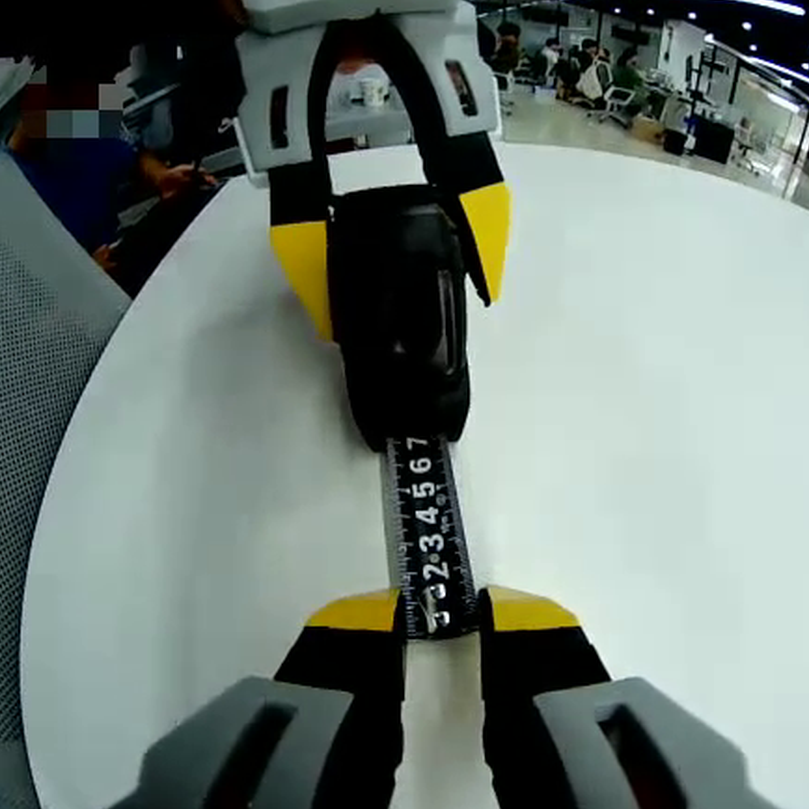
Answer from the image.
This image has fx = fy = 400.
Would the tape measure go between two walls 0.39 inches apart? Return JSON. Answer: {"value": false}
